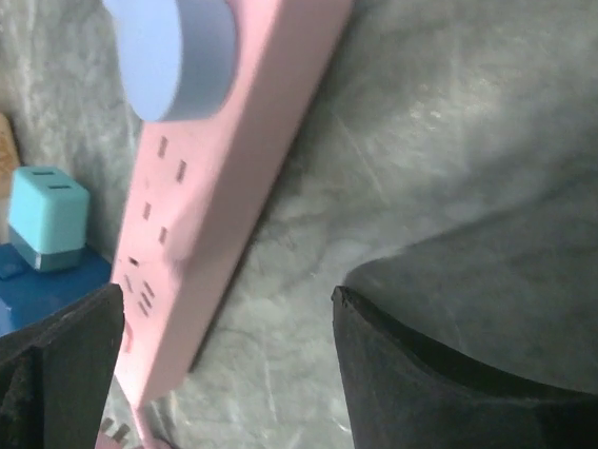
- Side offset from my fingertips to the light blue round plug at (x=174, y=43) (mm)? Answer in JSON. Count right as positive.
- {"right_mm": -10}
